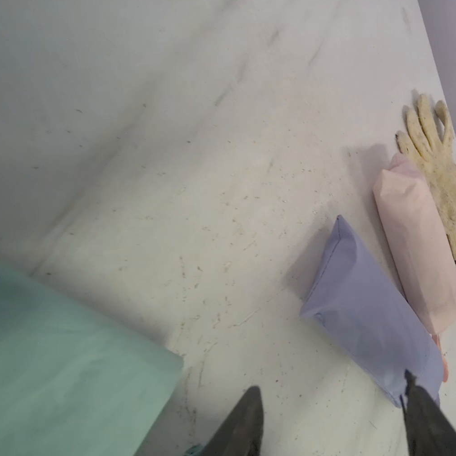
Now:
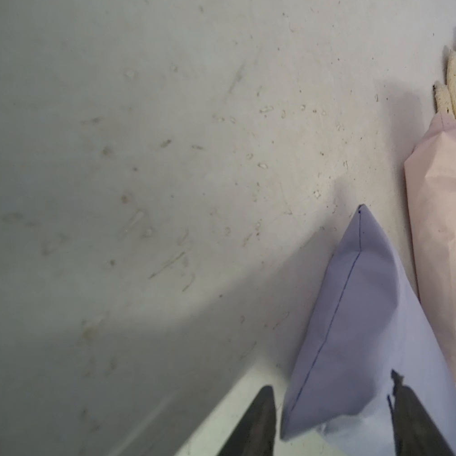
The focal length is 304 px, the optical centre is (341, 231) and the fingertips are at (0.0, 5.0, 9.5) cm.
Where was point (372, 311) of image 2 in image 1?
[343, 266]
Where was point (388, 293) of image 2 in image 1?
[351, 256]
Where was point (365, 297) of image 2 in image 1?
[340, 260]
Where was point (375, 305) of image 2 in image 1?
[344, 263]
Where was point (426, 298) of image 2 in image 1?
[402, 276]
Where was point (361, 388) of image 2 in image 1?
[331, 295]
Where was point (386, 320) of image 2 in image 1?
[349, 269]
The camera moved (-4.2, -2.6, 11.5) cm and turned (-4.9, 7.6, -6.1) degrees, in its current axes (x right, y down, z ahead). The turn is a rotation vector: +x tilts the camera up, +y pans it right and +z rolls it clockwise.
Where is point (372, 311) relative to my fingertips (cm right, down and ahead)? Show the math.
In image 1: (343, 266)
Lens distortion: small
With the camera's turn undone = (343, 266) rotated by (4.9, -7.6, 6.1) degrees = (300, 238)
Disparity in y = 238 - 311 = -73 px
Pixels from centre = 238 - 231 = 7 px
Depth = (focal length * move down - pixels from centre * move ahead) / disparity = (304 * (-2.6) - 7 * 11.5) / (-73) = (-790.4 - 80.5) / (-73) = -870.9 / (-73) = 11.9 cm
Right of the camera: about 1.2 cm
Down from the camera: about 2.9 cm
From the fingertips = (right, down, depth) - fingertips = (1.2, 2.9, 11.9) - (0.0, 5.0, 9.5) = (1.2, -2.1, 2.4) cm
Between the fingers? no
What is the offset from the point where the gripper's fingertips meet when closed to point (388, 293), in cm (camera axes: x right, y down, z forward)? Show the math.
In image 1: (351, 256)
Lens distortion: small
With the camera's turn undone = (351, 256) rotated by (4.9, -7.6, 6.1) degrees = (309, 229)
Disparity in x = 309 - 388 = -79 px
Pixels from centre = 309 - 341 = -32 px
Depth = (focal length * move right - pixels from centre * move ahead) / disparity = (304 * (-4.2) - (-32) * 11.5) / (-79) = (-1276.8 - (-368)) / (-79) = -908.8 / (-79) = 11.5 cm
Right of the camera = (x - centre x) * depth / focal length = (388 - 341) * 11.5 / 304 = 1.8 cm
Down from the camera = (y - centre y) * depth / focal length = (293 - 231) * 11.5 / 304 = 2.3 cm
From the fingertips = (right, down, depth) - fingertips = (1.8, 2.3, 11.5) - (0.0, 5.0, 9.5) = (1.8, -2.7, 2.0) cm
Between the fingers? no
